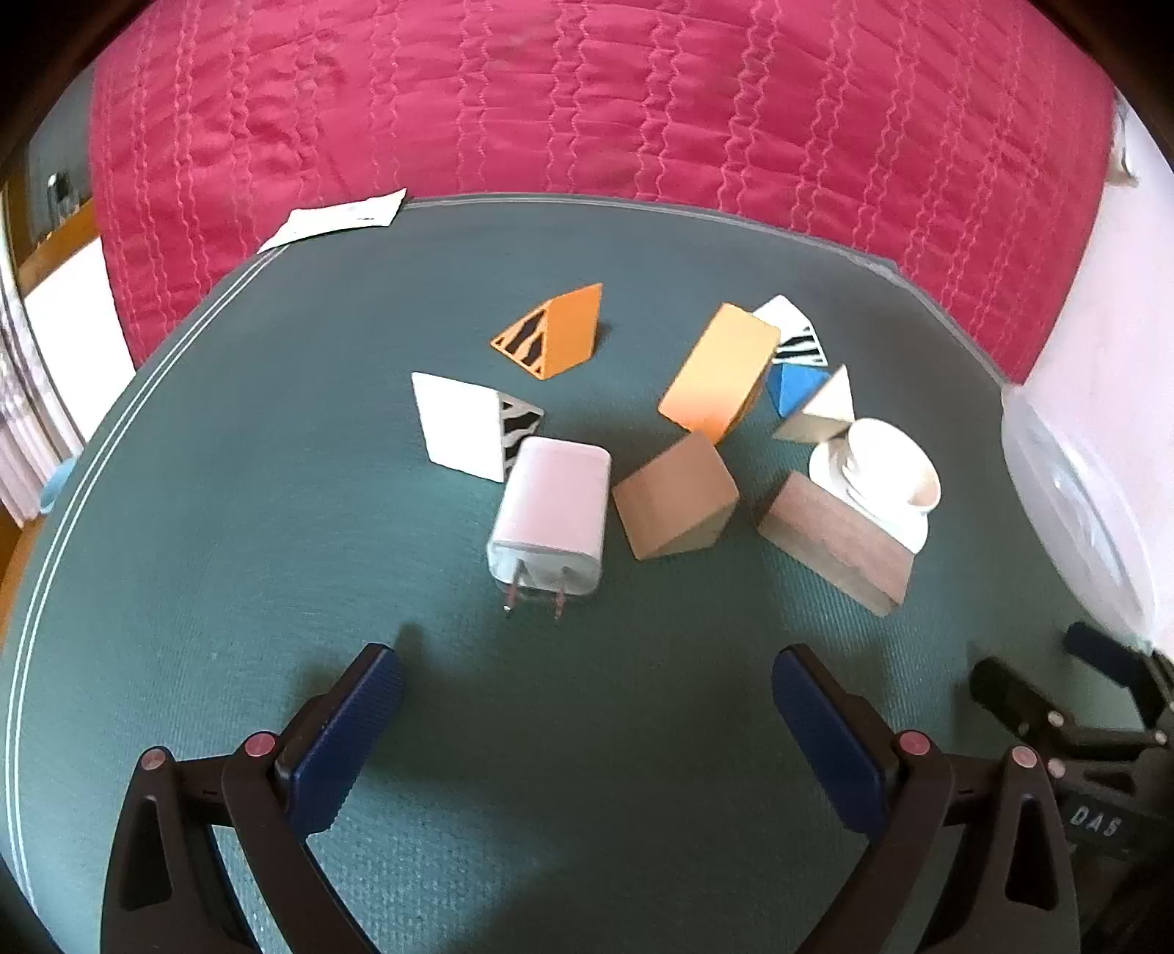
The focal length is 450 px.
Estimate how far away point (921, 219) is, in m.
0.397
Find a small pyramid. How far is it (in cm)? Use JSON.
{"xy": [552, 339], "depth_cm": 17.6}
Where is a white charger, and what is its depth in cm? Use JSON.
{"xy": [544, 548], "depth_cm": 11.4}
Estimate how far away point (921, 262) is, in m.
0.447
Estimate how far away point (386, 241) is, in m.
0.299
